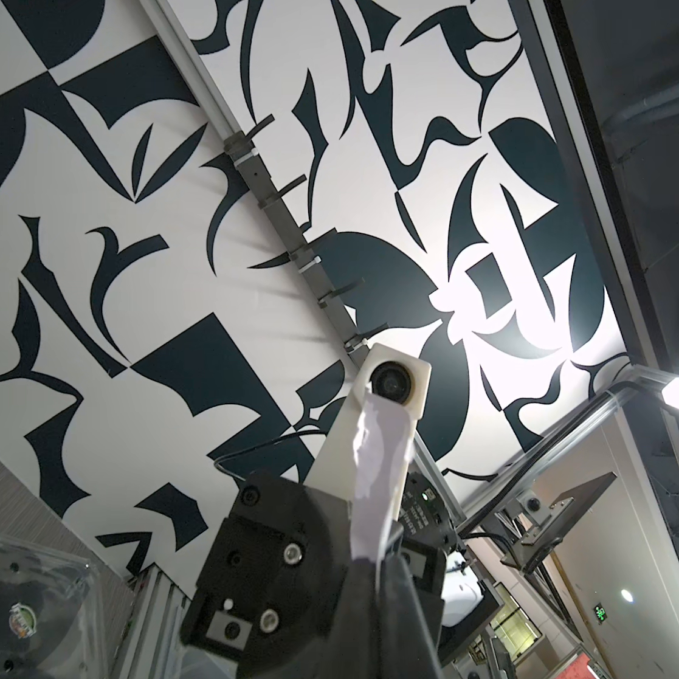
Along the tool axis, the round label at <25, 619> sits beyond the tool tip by 13 centimetres.
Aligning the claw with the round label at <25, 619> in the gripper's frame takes 27 centimetres left and 23 centimetres down.
